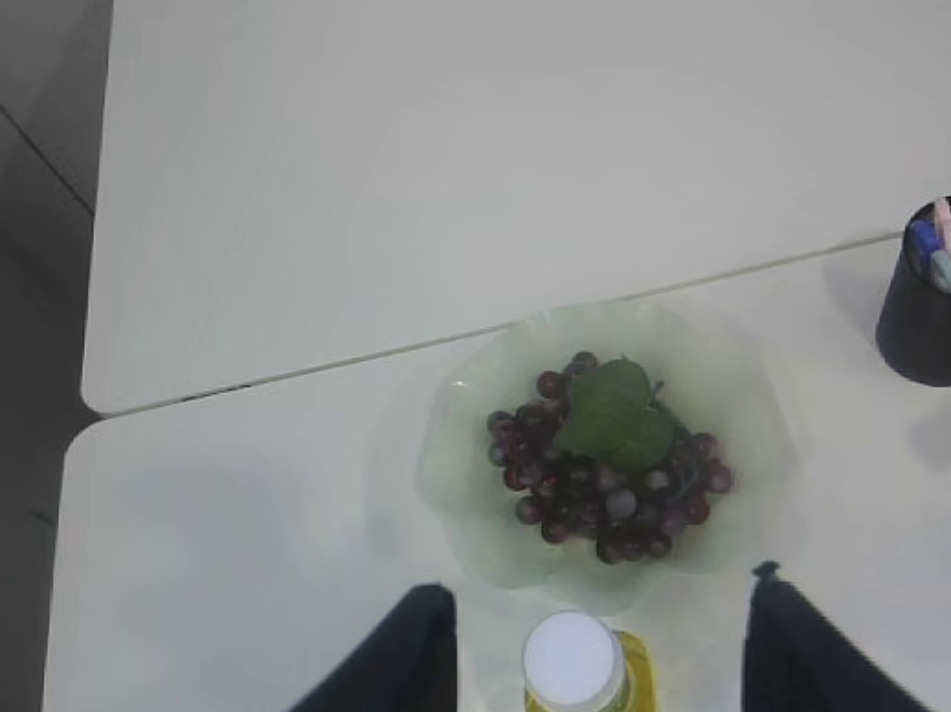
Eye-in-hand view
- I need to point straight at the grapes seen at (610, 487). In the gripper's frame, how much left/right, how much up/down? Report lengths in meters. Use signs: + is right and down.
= (+0.013, +0.172)
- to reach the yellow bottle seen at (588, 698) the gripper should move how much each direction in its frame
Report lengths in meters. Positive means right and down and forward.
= (-0.001, +0.159, +0.190)
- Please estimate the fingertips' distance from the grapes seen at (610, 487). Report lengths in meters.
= 0.441
